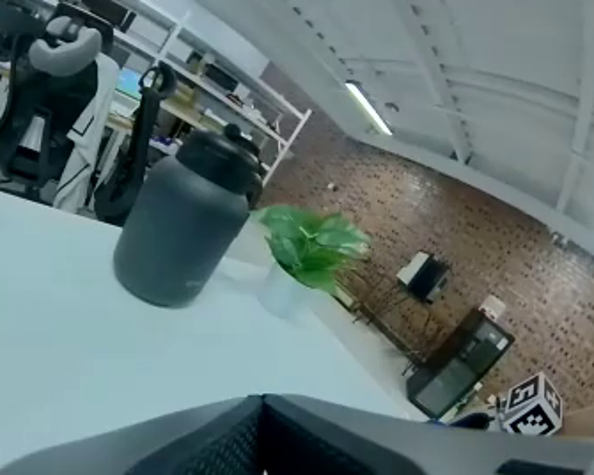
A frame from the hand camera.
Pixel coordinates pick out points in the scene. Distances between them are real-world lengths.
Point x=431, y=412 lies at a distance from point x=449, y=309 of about 143 centimeters.
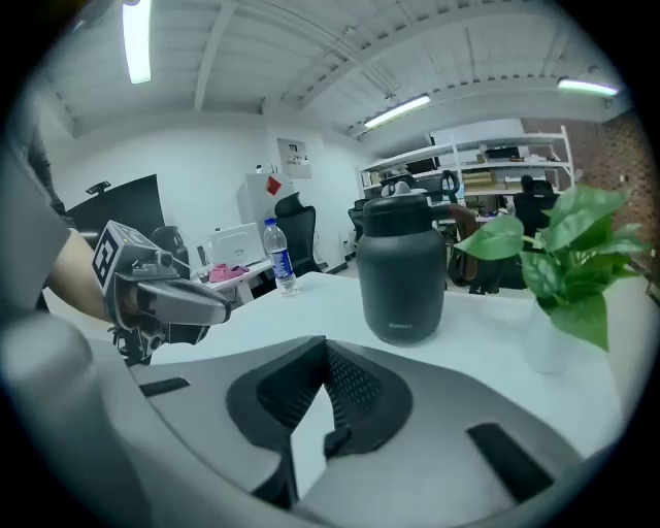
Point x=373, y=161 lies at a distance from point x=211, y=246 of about 404 centimeters.
